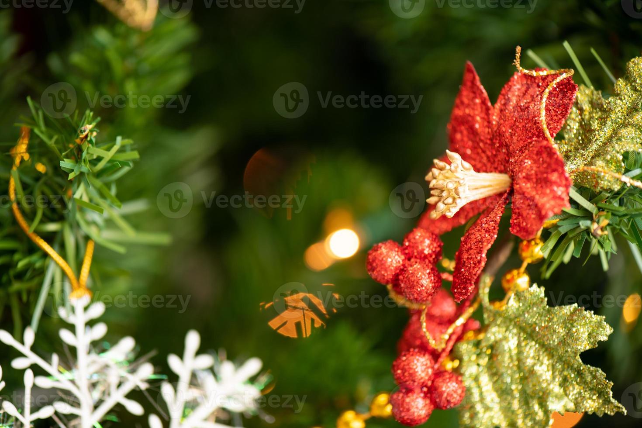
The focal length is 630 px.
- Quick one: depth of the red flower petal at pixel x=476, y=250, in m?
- Roughly 0.202 m
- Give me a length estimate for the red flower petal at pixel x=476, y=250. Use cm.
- Roughly 3.8 cm
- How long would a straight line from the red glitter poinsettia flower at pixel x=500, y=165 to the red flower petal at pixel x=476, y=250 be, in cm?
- Roughly 3.6 cm
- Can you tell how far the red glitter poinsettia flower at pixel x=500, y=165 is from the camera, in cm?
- Roughly 22.1 cm
